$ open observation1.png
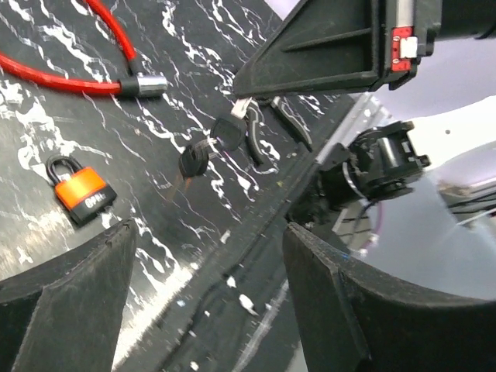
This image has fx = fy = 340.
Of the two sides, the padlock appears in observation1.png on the left.
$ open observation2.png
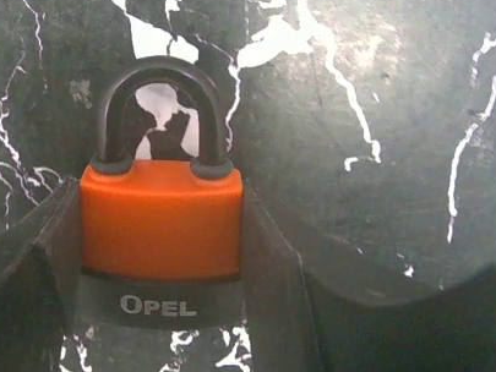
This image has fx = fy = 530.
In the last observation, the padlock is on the left.
